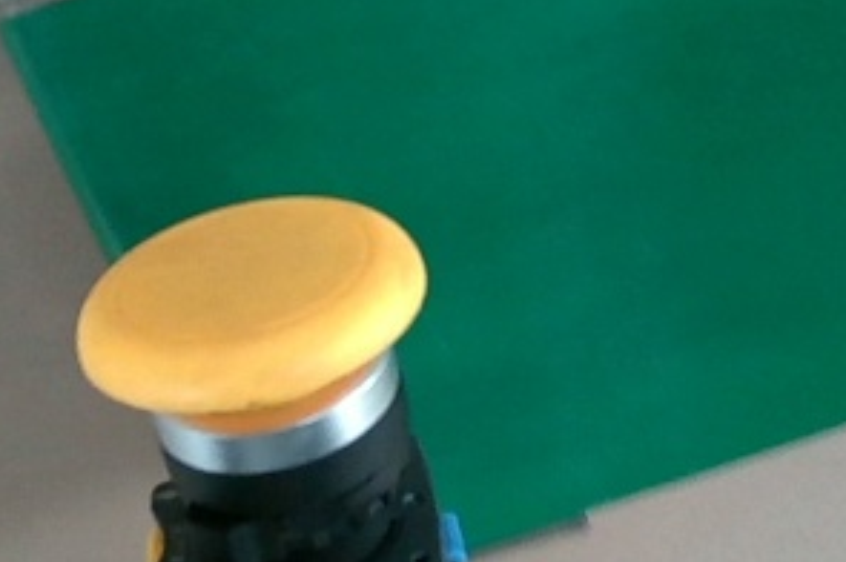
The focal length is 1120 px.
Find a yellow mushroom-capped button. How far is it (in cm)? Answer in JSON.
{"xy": [248, 313], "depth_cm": 12.1}
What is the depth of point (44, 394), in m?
0.310
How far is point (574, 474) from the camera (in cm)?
25.5
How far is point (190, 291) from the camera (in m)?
0.126
